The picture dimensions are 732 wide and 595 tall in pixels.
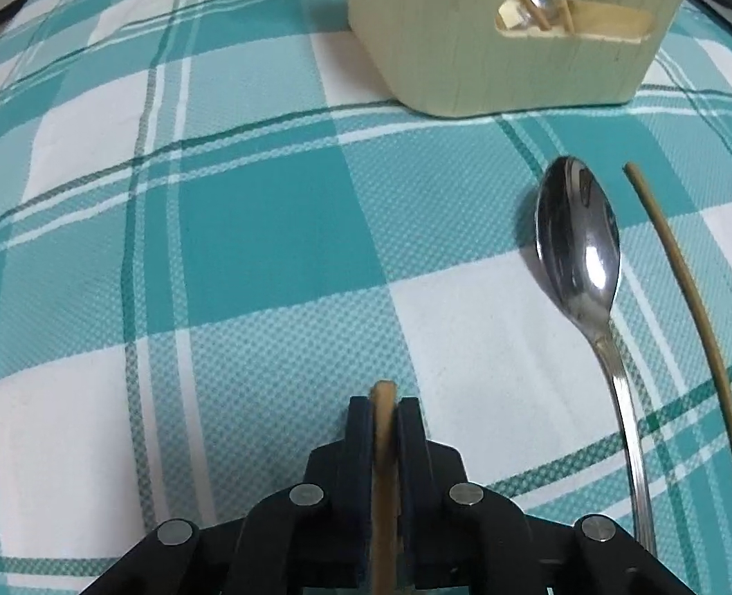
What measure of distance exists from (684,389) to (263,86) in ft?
0.776

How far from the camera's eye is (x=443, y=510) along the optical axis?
6.9 centimetres

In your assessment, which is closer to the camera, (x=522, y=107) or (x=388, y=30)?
(x=388, y=30)

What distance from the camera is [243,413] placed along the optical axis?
0.419 ft

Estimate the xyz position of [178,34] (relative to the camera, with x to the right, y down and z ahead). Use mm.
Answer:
(-129, -178, 230)

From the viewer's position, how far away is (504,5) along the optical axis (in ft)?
0.442

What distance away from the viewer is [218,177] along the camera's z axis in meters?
0.170

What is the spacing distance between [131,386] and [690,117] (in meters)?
0.334

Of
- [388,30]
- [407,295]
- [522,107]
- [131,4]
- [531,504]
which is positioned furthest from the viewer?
[131,4]

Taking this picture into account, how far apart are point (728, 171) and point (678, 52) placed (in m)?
0.146

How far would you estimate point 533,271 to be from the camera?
0.488 ft

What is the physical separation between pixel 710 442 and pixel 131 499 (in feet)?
0.689

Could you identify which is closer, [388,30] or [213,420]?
[213,420]

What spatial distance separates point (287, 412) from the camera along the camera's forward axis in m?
0.128

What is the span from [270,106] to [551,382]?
0.566 ft

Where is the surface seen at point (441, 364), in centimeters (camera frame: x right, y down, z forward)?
(2.4, 2.1, 13.5)

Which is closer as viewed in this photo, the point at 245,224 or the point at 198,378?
the point at 198,378

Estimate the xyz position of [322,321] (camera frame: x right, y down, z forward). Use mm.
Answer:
(-14, 8, 141)

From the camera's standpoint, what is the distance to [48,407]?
0.126 metres

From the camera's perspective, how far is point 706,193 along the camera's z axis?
171 millimetres

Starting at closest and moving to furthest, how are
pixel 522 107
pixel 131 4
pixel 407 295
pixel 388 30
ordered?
1. pixel 407 295
2. pixel 388 30
3. pixel 522 107
4. pixel 131 4

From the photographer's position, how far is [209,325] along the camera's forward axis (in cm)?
14.1
